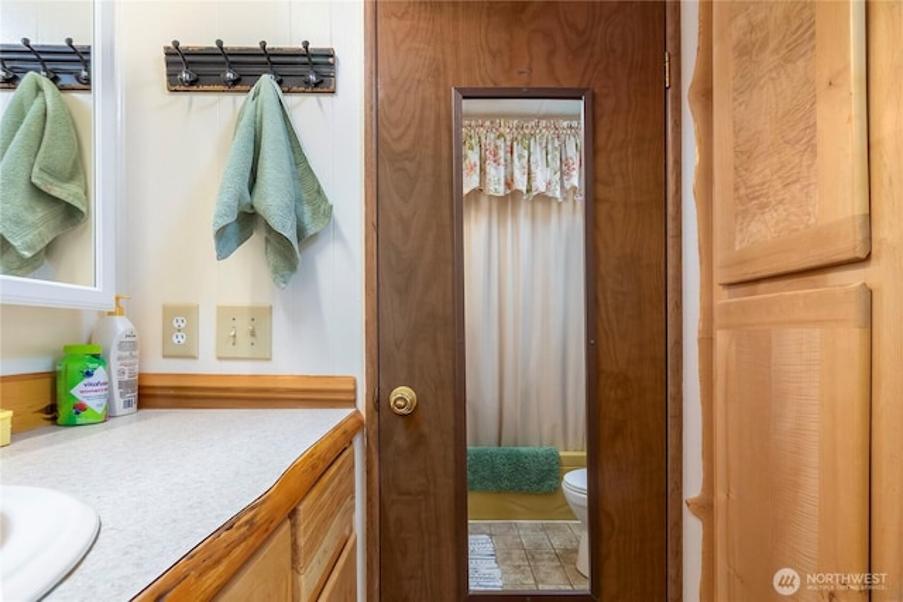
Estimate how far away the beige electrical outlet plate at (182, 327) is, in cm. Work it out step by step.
Edges: (180, 303), (180, 358)
True size ~ 14.0 cm
Size in pixels = 358 - 303 = 55 px
Focal length ~ 410 px
Depth = focal length * true size / size in pixels = 410 * 14.0 / 55 = 104.4 cm
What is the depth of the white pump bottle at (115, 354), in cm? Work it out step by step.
Edges: (107, 311), (132, 413)
True size ~ 23.1 cm
Size in pixels = sqrt((132 - 107)**2 + (413 - 311)**2) = 105 px
Depth = focal length * true size / size in pixels = 410 * 23.1 / 105 = 90.2 cm
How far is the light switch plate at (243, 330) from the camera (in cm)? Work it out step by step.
Edges: (215, 333), (271, 333)
True size ~ 14.3 cm
Size in pixels = 271 - 215 = 56 px
Depth = focal length * true size / size in pixels = 410 * 14.3 / 56 = 104.7 cm
